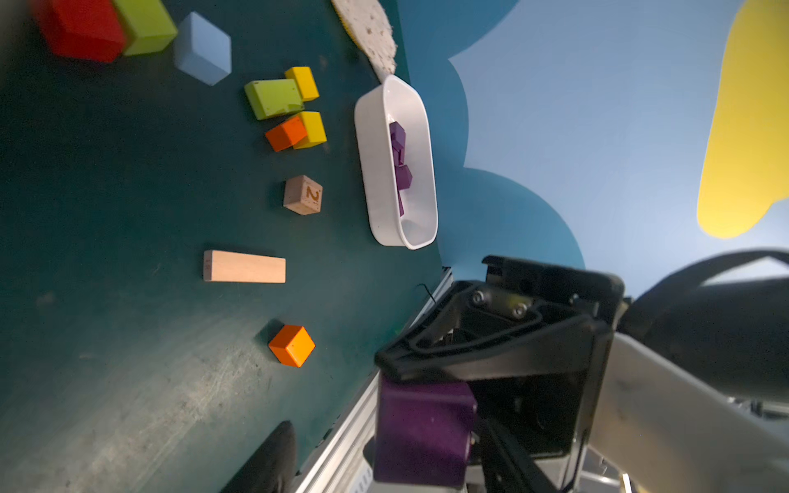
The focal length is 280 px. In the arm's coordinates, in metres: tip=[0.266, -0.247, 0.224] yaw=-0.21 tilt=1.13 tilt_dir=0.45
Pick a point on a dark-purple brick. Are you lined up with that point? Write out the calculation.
Dark-purple brick: at (424, 430)
Where the gripper would land, going straight down: (389, 424)
Offset right in the image ≈ 0.004 m
Offset up in the image ≈ 0.000 m
Image right, in the arm's axes = (cos(yaw), sin(yaw)) = (cos(-0.21), sin(-0.21)) = (0.978, -0.208)
Image up, in the arm's axes = (-sin(yaw), cos(yaw)) = (0.208, 0.978)
Move = offset right × image right + offset up × image up = 0.004 × (0.978, -0.208) + 0.000 × (0.208, 0.978) = (0.004, -0.001) m
Target = tip + move = (0.266, -0.247) + (0.004, -0.001) = (0.270, -0.248) m
Length of the move = √(0.004² + (-0.001)²) = 0.004 m
Lined up (within 0.02 m)? 0.004 < 0.02, so yes
